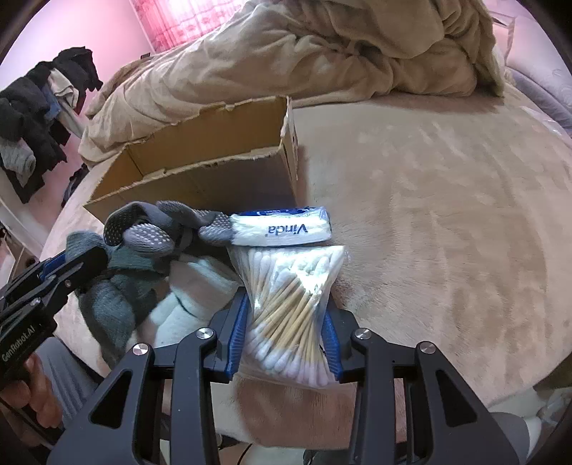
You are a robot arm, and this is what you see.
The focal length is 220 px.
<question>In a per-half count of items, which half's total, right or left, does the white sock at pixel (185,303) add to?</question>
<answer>left</answer>
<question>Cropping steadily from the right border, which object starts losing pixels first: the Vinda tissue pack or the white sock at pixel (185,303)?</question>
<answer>the Vinda tissue pack</answer>
